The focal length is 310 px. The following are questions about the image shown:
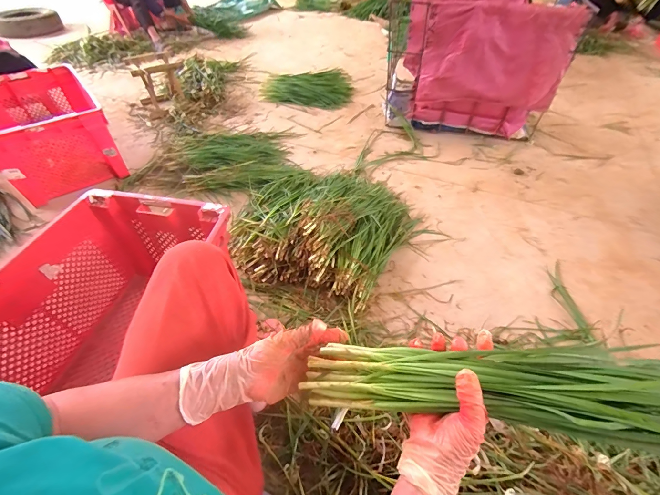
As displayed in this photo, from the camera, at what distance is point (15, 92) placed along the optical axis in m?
1.526

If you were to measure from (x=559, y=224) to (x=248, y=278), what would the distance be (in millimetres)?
1163

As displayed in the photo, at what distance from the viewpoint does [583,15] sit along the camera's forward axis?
1.181 m

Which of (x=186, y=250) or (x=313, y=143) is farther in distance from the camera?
(x=313, y=143)

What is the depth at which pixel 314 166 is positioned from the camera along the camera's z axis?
1.456m

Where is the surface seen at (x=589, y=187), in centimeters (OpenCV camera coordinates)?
(112.2, -25.9, 135.9)

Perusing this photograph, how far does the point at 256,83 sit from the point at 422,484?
2.264 m

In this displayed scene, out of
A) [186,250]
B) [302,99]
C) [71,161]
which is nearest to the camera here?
[186,250]

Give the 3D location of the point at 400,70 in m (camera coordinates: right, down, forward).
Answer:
(0.483, -1.212, 2.158)

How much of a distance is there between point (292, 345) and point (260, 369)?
5.0cm

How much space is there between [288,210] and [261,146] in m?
0.551

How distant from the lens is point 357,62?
2325 mm

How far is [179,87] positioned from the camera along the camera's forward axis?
1867mm

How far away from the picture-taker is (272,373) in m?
0.404

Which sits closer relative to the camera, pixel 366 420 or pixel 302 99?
pixel 366 420

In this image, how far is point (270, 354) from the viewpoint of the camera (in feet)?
1.307

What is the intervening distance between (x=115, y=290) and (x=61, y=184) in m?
0.691

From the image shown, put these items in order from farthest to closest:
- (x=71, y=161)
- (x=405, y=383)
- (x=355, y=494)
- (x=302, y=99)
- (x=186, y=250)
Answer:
(x=302, y=99)
(x=71, y=161)
(x=355, y=494)
(x=186, y=250)
(x=405, y=383)

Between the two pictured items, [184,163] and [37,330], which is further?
[184,163]

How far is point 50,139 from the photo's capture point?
47.84 inches

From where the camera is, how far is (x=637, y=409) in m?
0.325

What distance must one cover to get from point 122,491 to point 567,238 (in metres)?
1.379

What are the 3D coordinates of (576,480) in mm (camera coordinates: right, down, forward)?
(458, 434, 585)
